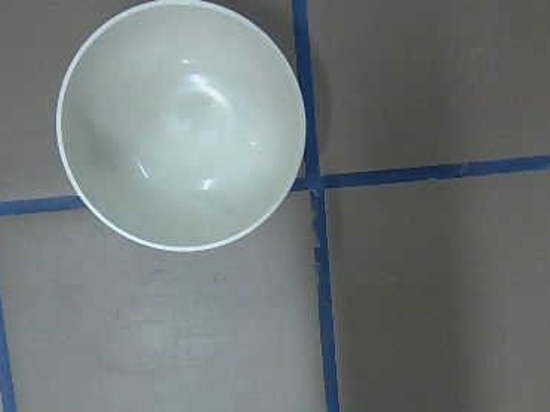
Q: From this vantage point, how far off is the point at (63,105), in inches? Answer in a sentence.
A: The point at (63,105) is at a depth of 16.7 in.
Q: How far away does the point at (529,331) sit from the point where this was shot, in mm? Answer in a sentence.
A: In this image, the depth of the point at (529,331) is roughly 499 mm.
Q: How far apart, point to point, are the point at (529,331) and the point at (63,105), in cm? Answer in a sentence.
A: The point at (529,331) and the point at (63,105) are 35.9 cm apart.
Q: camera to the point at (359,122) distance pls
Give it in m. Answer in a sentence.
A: The point at (359,122) lies at roughly 0.486 m from the camera.
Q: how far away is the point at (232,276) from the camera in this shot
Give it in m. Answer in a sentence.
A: In camera coordinates, the point at (232,276) has a depth of 0.499 m.
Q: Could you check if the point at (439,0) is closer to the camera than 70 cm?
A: Yes.
